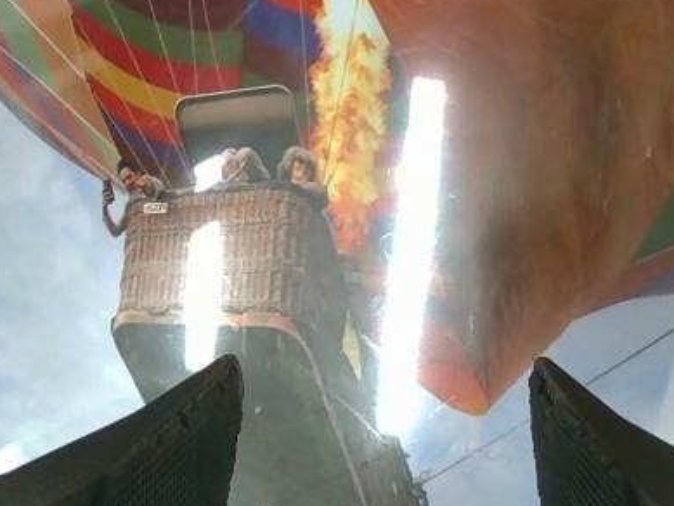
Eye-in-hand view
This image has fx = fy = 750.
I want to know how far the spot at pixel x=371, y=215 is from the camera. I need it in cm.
About 21.0 cm from the camera.
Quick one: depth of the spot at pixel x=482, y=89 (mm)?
The camera is 187 mm from the spot at pixel x=482, y=89.
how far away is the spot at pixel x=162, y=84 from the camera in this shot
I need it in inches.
The camera is 9.2 in from the spot at pixel x=162, y=84.
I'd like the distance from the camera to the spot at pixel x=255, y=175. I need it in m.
Looks like 0.225 m.
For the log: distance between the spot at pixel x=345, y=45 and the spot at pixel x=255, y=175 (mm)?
About 48 mm, straight-line.
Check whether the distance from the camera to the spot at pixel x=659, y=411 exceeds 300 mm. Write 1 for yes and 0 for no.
0
